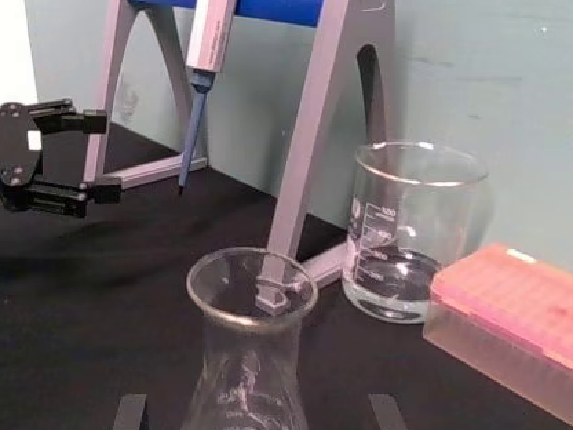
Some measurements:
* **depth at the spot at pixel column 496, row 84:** 41.9 centimetres
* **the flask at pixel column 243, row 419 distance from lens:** 19.7 centimetres
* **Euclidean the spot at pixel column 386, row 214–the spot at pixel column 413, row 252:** 3.5 centimetres
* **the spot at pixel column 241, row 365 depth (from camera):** 18.6 centimetres
